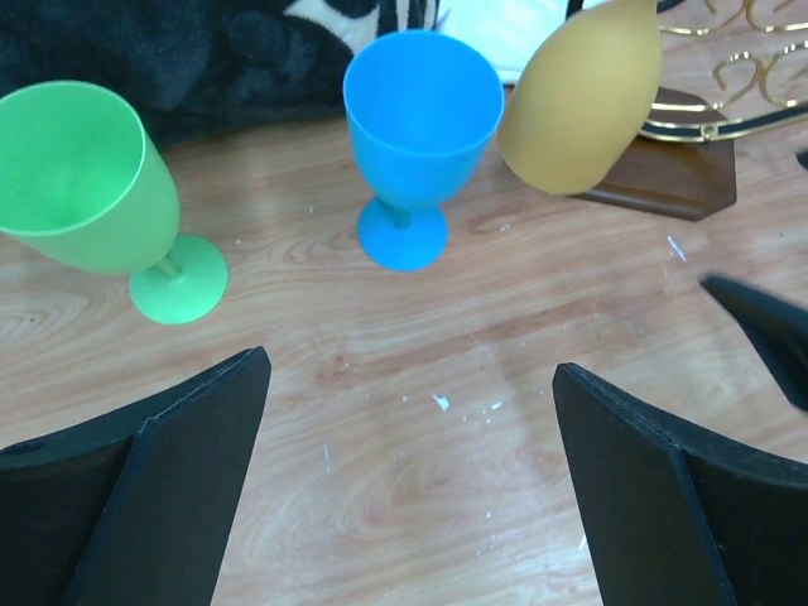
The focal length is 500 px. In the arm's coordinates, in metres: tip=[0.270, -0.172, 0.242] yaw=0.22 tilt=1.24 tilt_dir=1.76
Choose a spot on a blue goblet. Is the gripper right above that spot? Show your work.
Blue goblet: at (424, 97)
Where the gripper would land: (385, 442)
Gap right in the image ≈ 0.012 m
Gap up in the image ≈ 0.192 m
Image right, in the arm's axes = (cos(yaw), sin(yaw)) = (cos(0.22), sin(0.22)) = (0.976, 0.218)
Image up, in the arm's axes = (-sin(yaw), cos(yaw)) = (-0.218, 0.976)
Move = gap right × image right + gap up × image up = 0.012 × (0.976, 0.218) + 0.192 × (-0.218, 0.976) = (-0.030, 0.190) m
Goal = tip + move = (0.270, -0.172) + (-0.030, 0.190) = (0.240, 0.018) m
Length of the move = √((-0.030)² + 0.190²) = 0.192 m
Lined up (within 0.02 m)? 0.192 ≥ 0.02, so no
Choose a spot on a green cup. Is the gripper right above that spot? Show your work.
Green cup: at (89, 190)
Where the gripper would land: (385, 442)
Gap right in the image ≈ -0.188 m
Gap up in the image ≈ 0.130 m
Image right, in the arm's axes = (cos(yaw), sin(yaw)) = (cos(0.22), sin(0.22)) = (0.976, 0.218)
Image up, in the arm's axes = (-sin(yaw), cos(yaw)) = (-0.218, 0.976)
Move = gap right × image right + gap up × image up = -0.188 × (0.976, 0.218) + 0.130 × (-0.218, 0.976) = (-0.212, 0.086) m
Goal = tip + move = (0.270, -0.172) + (-0.212, 0.086) = (0.058, -0.086) m
Length of the move = √((-0.212)² + 0.086²) = 0.229 m
Lined up (within 0.02 m)? 0.229 ≥ 0.02, so no
